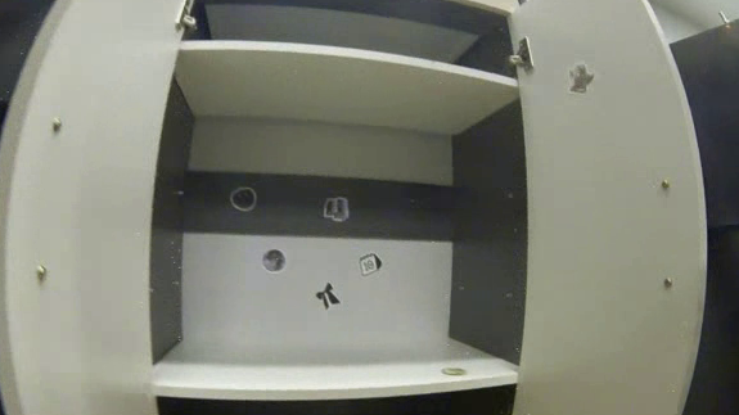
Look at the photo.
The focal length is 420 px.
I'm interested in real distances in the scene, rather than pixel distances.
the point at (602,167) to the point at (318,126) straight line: 46.3 centimetres
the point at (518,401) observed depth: 44.9 centimetres
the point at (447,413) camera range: 62.5 centimetres
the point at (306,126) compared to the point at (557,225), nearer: the point at (557,225)
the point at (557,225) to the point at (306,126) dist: 43.8 centimetres
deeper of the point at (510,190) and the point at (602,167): the point at (510,190)
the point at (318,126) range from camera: 69.4 centimetres
